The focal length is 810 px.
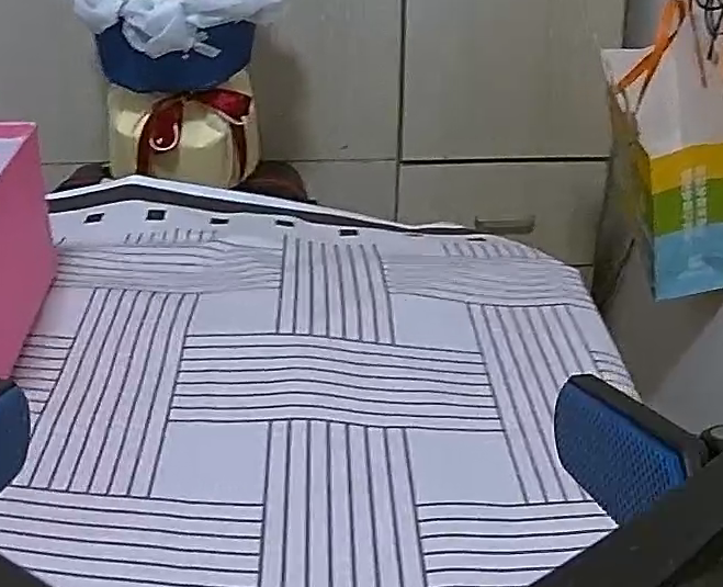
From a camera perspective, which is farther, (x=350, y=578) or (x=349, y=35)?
(x=349, y=35)

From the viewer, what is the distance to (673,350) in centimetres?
104.0

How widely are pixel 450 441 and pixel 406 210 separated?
0.86 meters

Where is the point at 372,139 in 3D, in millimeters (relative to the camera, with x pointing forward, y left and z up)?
(1204, -17, 227)

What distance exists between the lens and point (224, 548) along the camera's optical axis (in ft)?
1.15

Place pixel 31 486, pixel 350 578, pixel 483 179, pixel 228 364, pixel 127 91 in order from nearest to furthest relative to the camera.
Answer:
pixel 350 578
pixel 31 486
pixel 228 364
pixel 127 91
pixel 483 179

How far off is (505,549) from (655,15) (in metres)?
0.95

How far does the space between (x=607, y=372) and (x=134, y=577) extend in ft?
1.00

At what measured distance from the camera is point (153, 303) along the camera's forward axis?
53.2 cm

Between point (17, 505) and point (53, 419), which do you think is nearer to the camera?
point (17, 505)

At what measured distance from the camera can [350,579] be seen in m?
0.34

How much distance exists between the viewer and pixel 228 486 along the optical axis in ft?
1.27

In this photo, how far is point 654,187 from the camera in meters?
0.79

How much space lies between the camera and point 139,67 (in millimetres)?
881

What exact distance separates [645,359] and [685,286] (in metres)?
0.31

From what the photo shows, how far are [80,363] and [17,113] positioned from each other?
811 mm

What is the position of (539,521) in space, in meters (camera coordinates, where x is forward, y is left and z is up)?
(0.375, -0.085, -0.109)

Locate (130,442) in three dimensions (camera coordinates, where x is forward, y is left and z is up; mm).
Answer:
(408, 118, -79)

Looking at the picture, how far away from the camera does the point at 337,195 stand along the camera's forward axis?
48.82 inches

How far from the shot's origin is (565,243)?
4.322 ft

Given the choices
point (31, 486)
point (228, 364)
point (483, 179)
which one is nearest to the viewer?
point (31, 486)

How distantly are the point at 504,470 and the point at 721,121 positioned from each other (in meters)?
0.56
